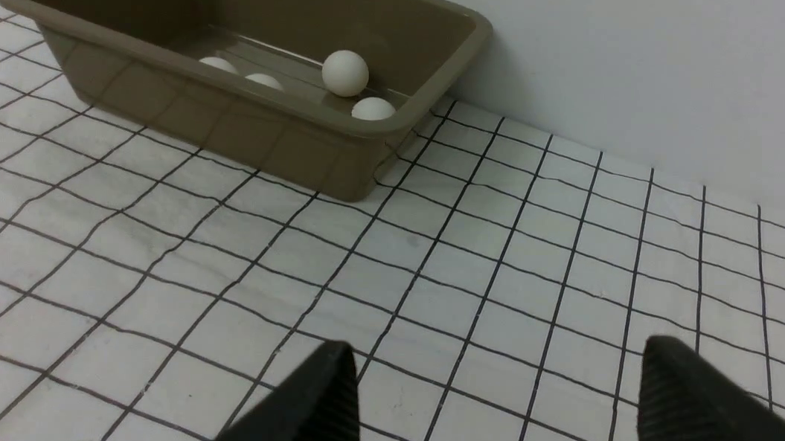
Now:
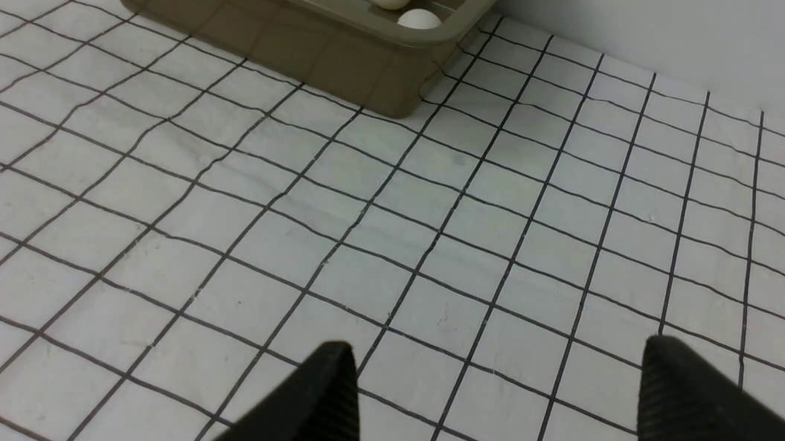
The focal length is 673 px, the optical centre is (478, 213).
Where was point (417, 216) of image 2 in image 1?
[371, 299]
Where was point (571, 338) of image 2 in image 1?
[527, 419]
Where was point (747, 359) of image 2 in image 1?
hidden
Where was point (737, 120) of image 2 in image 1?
[680, 195]
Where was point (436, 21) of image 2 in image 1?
[390, 109]
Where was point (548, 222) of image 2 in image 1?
[502, 301]
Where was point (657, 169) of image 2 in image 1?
[607, 245]
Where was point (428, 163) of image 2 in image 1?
[383, 245]
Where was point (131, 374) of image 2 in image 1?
out of view
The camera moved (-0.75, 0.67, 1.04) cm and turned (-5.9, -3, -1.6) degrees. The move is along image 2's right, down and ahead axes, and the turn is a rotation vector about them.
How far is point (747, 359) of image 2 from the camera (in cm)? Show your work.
In image 1: hidden, so can't triangulate
Depth ≈ 39.0 cm
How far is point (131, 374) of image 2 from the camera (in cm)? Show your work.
In image 1: out of view, so can't triangulate
Depth ≈ 31.7 cm
